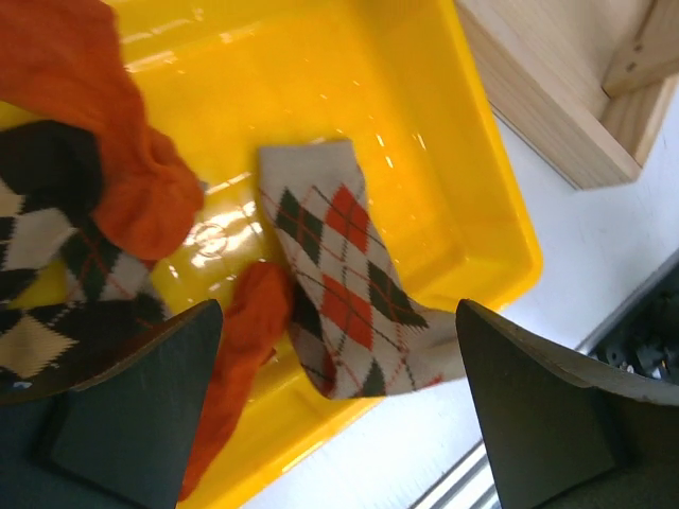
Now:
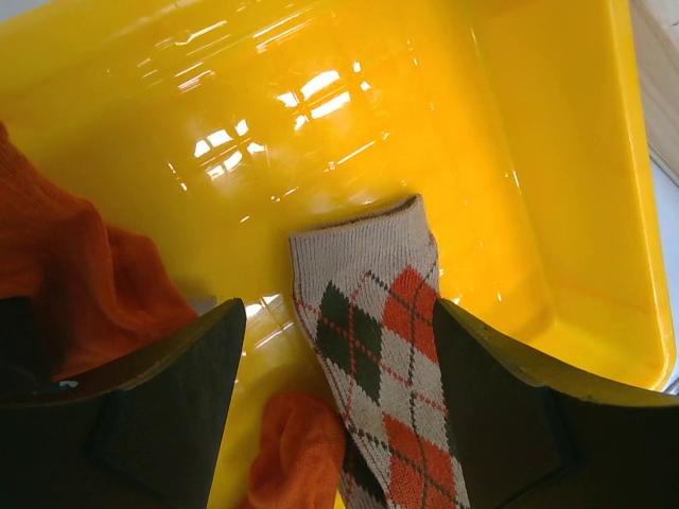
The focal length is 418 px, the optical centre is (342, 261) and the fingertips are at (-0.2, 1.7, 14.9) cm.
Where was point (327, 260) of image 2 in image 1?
[284, 168]
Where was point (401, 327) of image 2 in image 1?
[339, 227]
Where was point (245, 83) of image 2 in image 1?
[221, 54]
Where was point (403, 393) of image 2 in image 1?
[337, 265]
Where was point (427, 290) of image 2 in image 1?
[358, 208]
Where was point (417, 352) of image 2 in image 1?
[349, 243]
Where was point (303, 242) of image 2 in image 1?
[268, 152]
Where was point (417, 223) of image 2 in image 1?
[348, 154]
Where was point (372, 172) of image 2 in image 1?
[316, 120]
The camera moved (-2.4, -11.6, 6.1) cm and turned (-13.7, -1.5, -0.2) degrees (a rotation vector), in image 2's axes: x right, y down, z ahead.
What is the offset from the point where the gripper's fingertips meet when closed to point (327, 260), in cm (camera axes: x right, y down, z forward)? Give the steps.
Same point in image 1: (284, 168)
Lens distortion: small
Corrected for the turn = (284, 168) rotated by (13.7, 1.5, 0.2) degrees = (291, 55)
Shift in y = 55 - 260 = -205 px
Pixels from centre = 55 - 261 = -206 px
Depth = (focal length × move down - pixels from centre × move ahead) / shift = (418 × (-11.6) - (-206) × 6.1) / (-205) = (-4848.8 - (-1256.6)) / (-205) = -3592.2 / (-205) = 17.5 cm
Right of the camera = (x - centre x) × depth / focal length = (327 - 342) × 17.5 / 418 = -0.6 cm
Down from the camera = (y - centre y) × depth / focal length = (260 - 261) × 17.5 / 418 = 0.0 cm
Offset = (right, down, depth) - fingertips = (-0.6, 0.0, 17.5) - (-0.2, 1.7, 14.9) = (-0.4, -1.7, 2.6) cm
Would the fingertips close on that exact spot? no
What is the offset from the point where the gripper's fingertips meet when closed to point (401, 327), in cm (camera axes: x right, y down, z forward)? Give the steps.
Same point in image 1: (339, 227)
Lens distortion: small
Corrected for the turn = (339, 227) rotated by (13.7, 1.5, 0.2) degrees = (350, 122)
Shift in y = 122 - 327 = -205 px
Pixels from centre = 122 - 261 = -139 px
Depth = (focal length × move down - pixels from centre × move ahead) / shift = (418 × (-11.6) - (-139) × 6.1) / (-205) = (-4848.8 - (-847.9)) / (-205) = -4000.9 / (-205) = 19.5 cm
Right of the camera = (x - centre x) × depth / focal length = (401 - 342) × 19.5 / 418 = 2.8 cm
Down from the camera = (y - centre y) × depth / focal length = (327 - 261) × 19.5 / 418 = 3.1 cm
Offset = (right, down, depth) - fingertips = (2.8, 3.1, 19.5) - (-0.2, 1.7, 14.9) = (3.0, 1.4, 4.6) cm
Would the fingertips close on that exact spot? no
